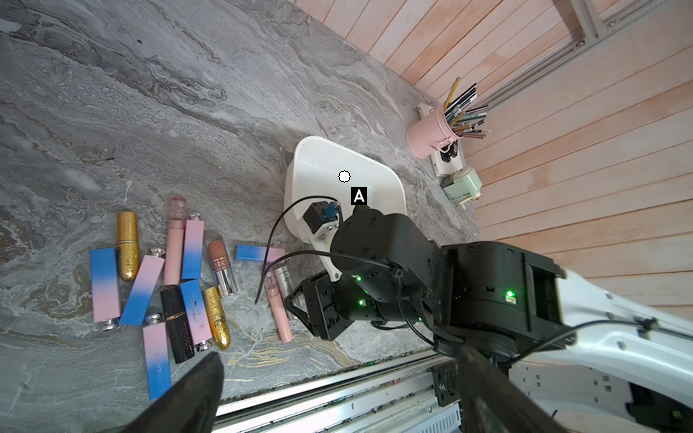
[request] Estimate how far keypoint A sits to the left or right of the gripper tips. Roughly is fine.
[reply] right by 9 mm
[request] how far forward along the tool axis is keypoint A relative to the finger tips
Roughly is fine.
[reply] about 408 mm
